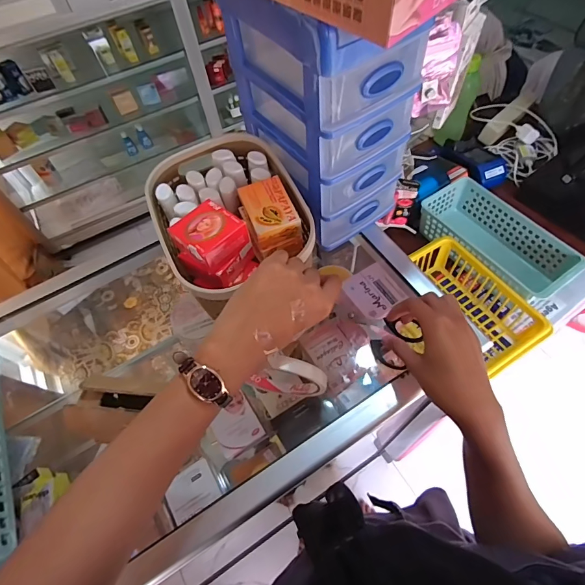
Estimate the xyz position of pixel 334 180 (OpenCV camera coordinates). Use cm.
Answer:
(4.6, -12.2, 40.5)

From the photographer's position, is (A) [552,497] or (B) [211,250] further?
(A) [552,497]

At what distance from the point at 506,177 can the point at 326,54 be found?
2.324ft

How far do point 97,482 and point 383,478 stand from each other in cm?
123.0

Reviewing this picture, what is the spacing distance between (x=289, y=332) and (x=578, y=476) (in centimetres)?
155.2

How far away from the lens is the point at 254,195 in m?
0.420

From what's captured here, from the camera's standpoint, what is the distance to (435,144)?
0.932m

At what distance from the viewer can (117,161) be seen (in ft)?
5.902

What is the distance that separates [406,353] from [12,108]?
168.9 cm

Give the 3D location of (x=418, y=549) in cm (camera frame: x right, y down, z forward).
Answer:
(10.1, 20.6, 28.5)

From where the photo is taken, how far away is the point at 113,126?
5.478ft

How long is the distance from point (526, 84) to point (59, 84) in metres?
1.638

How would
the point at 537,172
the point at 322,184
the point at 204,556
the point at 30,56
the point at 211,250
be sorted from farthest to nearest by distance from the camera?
the point at 30,56
the point at 204,556
the point at 537,172
the point at 322,184
the point at 211,250

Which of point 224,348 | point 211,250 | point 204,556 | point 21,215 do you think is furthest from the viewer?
point 21,215

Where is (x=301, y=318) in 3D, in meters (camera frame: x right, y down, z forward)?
(0.008, 0.022, 0.309)

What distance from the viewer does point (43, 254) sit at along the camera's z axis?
5.733ft

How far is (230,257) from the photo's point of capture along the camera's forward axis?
38.8 centimetres

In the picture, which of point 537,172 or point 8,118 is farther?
point 8,118

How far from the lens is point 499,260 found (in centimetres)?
78.5

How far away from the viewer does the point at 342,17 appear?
0.254 metres

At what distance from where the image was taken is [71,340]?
1.514m

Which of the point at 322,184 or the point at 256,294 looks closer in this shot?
the point at 256,294

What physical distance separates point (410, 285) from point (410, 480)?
3.447 ft
